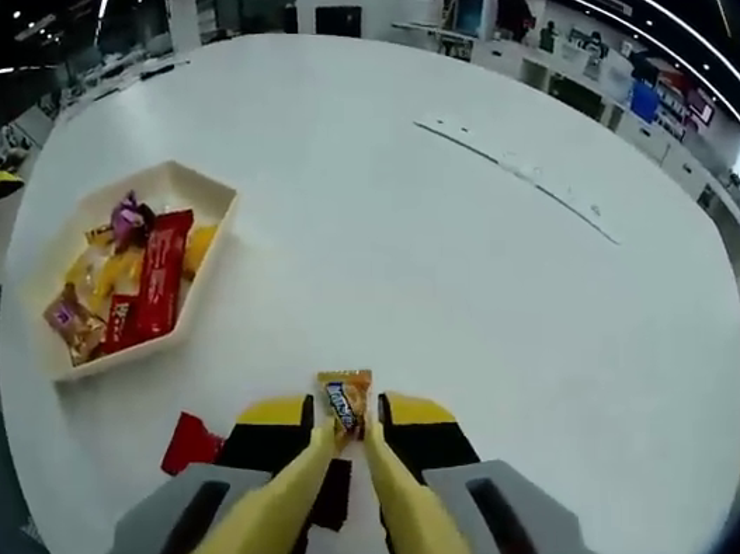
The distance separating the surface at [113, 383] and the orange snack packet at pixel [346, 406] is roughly 15.4 cm.
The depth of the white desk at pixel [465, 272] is 20.4 cm.
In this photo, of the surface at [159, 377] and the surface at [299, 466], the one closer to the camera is the surface at [299, 466].
